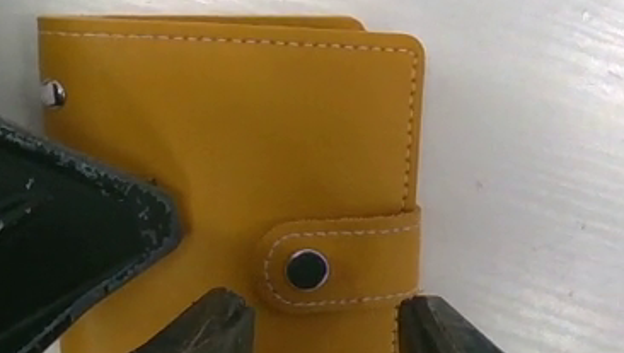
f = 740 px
Distance of the spot at (x=331, y=335) from the lens? No need to be exact. Tell me briefly.
The distance from the camera to the spot at (x=331, y=335) is 169 mm.
In three-dimensional space, how far apart are the spot at (x=106, y=77) and the spot at (x=331, y=335)? No need to be exact. Tell me briefly.
The distance of the spot at (x=106, y=77) from the spot at (x=331, y=335) is about 75 mm.
Please tell me the depth of the spot at (x=287, y=174) as seen from the camera. No need to be exact. Tell me briefly.
The spot at (x=287, y=174) lies at roughly 163 mm from the camera.
